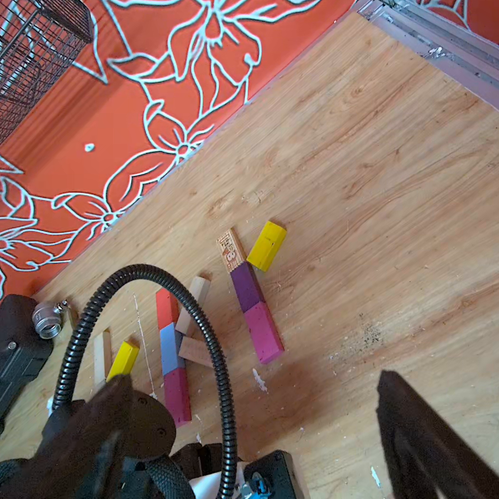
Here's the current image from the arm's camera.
> Which direction, left or right, aligns the end effector with the purple block located at column 245, row 281?
Pretty sure it's left.
> Identify the one nearer the gripper fingertips: the yellow block located at column 270, row 238 or the magenta block located at column 267, row 343.
It would be the magenta block.
> how far ahead of the gripper tips is the purple block located at column 245, row 281 along its axis
Use metres.
Roughly 0.279 m.
